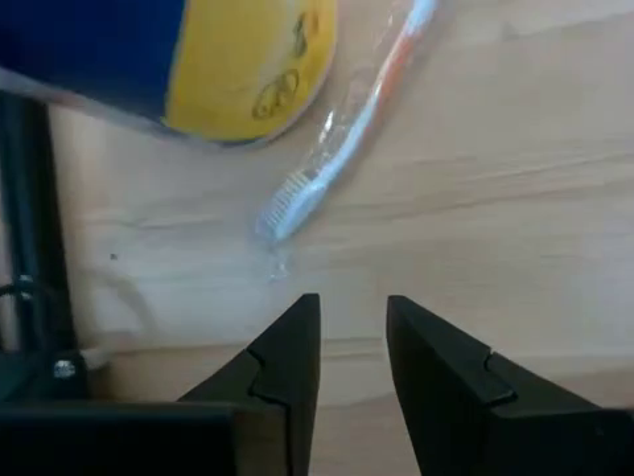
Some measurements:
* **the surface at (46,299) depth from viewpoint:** 22.8 cm
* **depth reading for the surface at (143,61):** 10.1 cm
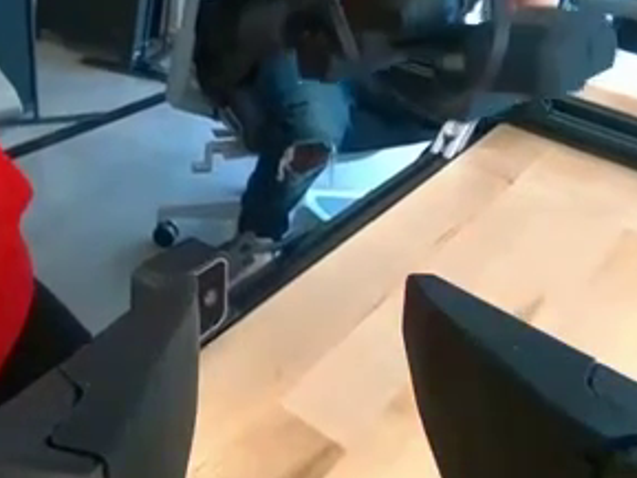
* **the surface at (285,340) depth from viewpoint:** 39.6 cm
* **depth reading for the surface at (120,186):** 198.4 cm
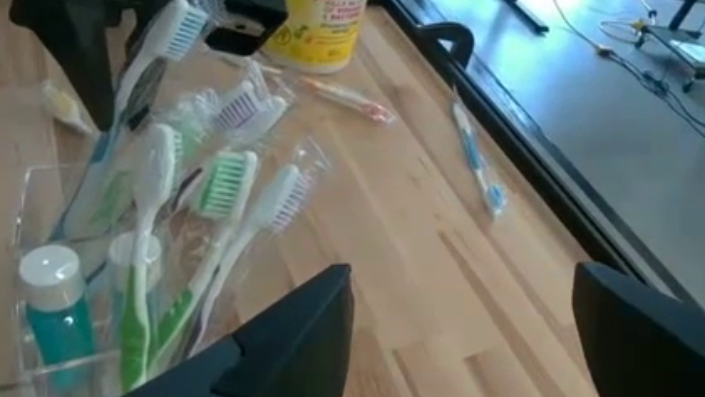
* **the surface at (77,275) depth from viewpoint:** 25.3 cm
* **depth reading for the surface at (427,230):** 45.8 cm
